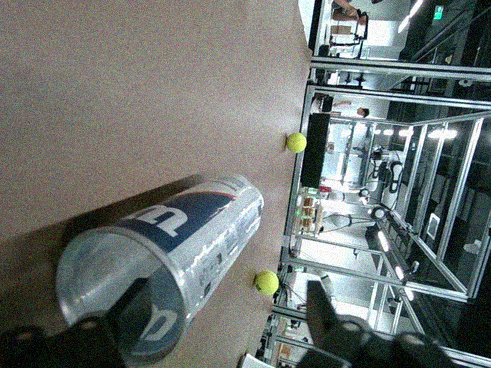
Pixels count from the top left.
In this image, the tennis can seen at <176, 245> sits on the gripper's left.
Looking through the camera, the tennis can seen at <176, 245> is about 15.8cm away.
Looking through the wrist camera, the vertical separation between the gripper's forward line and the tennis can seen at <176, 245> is 3.2cm up.
